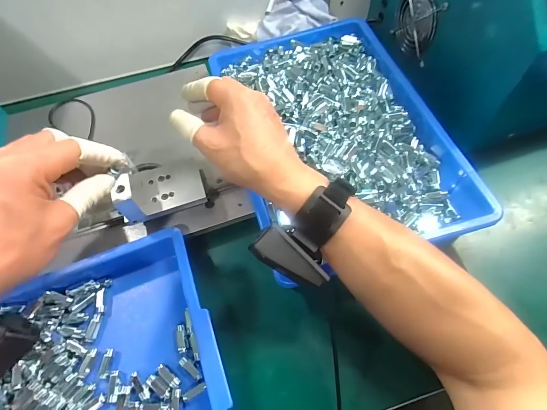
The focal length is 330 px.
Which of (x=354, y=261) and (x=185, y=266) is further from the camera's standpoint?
(x=185, y=266)

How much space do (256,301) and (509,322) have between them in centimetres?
23.4

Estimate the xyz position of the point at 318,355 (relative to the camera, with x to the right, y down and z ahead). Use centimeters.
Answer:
(4.6, 15.3, 33.2)

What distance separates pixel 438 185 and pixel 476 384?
0.214 metres

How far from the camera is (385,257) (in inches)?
10.32

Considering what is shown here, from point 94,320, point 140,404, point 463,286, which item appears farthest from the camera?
point 94,320

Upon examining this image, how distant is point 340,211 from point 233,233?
16.7cm

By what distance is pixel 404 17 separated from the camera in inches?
17.84

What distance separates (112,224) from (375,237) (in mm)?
297

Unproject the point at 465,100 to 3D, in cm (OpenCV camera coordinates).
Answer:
(27.3, -14.7, 46.3)

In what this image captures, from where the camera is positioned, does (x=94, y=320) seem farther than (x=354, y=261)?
Yes

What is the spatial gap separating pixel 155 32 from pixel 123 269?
399 mm

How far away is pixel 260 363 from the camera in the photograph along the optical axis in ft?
1.106

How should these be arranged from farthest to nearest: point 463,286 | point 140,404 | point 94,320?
point 94,320 → point 140,404 → point 463,286

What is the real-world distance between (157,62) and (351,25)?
330mm

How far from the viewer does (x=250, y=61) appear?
1.626ft

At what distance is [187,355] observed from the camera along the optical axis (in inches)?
13.10

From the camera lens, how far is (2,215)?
0.202 metres

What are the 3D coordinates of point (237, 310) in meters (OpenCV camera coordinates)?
(-0.040, 0.118, 0.366)

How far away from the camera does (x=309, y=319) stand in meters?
0.353

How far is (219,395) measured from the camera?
0.937ft

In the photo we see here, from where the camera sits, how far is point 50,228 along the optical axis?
23.0 centimetres

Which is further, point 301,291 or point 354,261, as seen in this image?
point 301,291
